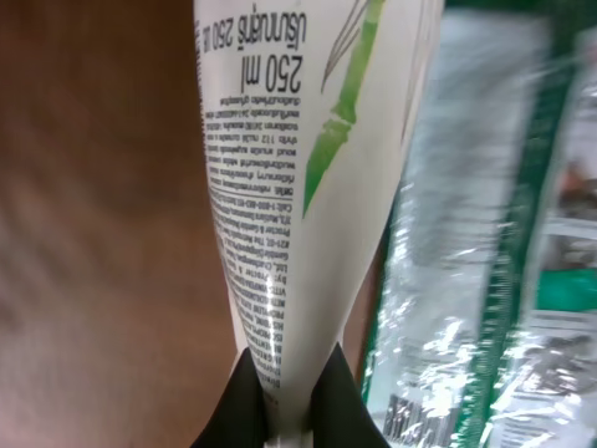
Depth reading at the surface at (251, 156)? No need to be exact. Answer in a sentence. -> The distance from the camera to the surface at (251, 156) is 7 centimetres.
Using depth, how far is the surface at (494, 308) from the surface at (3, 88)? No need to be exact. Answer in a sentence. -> The distance separating the surface at (494, 308) and the surface at (3, 88) is roughly 28 centimetres.
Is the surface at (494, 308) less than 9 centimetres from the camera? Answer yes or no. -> no
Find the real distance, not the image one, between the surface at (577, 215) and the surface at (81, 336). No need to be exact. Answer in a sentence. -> From the surface at (577, 215) to the surface at (81, 336) it is 28 centimetres.
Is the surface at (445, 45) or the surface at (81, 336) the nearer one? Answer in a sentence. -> For the surface at (445, 45) versus the surface at (81, 336), closer to the camera is the surface at (445, 45).
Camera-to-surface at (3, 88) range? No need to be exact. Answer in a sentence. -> In this image, the depth of the surface at (3, 88) is roughly 21 centimetres.
